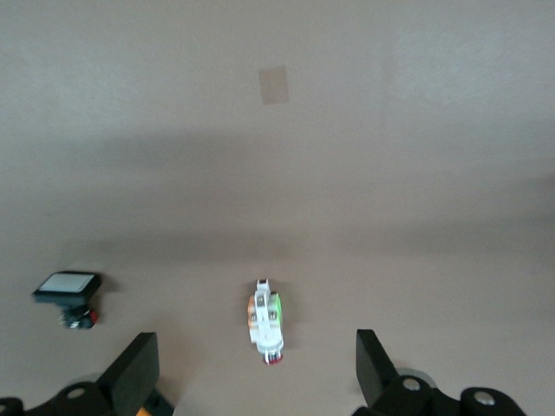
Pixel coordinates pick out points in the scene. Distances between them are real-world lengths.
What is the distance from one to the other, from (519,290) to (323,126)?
0.864 feet

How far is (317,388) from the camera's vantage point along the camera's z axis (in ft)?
1.269

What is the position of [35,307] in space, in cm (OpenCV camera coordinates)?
(-26.8, 10.4, 36.4)

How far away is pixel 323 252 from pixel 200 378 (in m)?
0.210

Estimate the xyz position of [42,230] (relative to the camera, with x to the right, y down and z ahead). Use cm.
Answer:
(-24.0, 1.9, 33.6)

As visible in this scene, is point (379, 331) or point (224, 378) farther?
point (224, 378)

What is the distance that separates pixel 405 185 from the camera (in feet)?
1.024

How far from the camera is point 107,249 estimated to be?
0.340 meters

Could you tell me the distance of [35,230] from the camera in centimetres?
33.6

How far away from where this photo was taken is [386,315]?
35.4cm

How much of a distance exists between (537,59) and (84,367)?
548 millimetres

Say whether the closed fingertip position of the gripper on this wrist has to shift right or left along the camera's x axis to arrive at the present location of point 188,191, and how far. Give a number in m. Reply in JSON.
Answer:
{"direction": "left", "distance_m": 0.077}

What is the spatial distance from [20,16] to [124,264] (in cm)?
23.4

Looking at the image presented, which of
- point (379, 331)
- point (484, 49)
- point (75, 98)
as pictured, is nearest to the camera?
point (484, 49)

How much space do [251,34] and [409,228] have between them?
0.742 ft

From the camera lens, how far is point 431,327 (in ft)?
1.173

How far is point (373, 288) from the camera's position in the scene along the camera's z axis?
0.346m

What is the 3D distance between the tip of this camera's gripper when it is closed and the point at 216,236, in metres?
0.181

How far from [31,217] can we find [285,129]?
0.267 meters

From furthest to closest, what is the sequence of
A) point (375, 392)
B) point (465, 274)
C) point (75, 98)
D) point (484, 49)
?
point (465, 274), point (75, 98), point (484, 49), point (375, 392)

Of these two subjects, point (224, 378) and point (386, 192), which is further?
point (224, 378)

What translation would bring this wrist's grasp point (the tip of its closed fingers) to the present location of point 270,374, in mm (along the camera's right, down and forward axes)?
(-1, 125, 219)

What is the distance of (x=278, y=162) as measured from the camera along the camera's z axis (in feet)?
1.013

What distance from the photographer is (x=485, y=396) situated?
0.095 metres

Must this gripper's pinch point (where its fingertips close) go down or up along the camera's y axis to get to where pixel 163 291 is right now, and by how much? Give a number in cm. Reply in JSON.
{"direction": "down", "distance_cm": 2.2}

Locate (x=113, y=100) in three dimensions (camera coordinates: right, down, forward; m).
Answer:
(-0.148, -0.098, 0.296)

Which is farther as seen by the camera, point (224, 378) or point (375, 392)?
point (224, 378)
